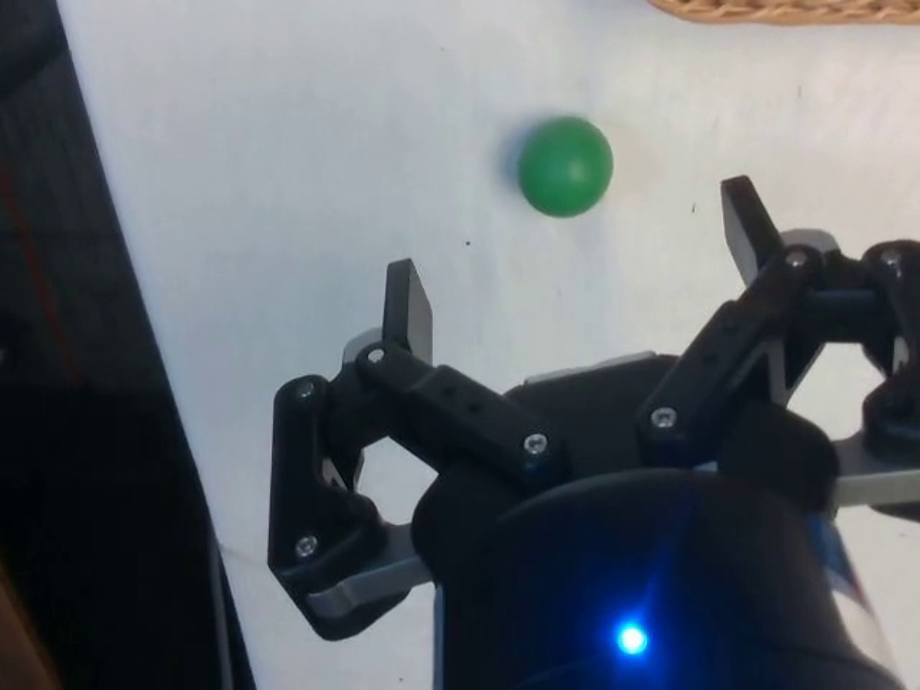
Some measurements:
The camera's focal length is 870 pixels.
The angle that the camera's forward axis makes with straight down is 37 degrees.
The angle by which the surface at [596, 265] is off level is 0 degrees.
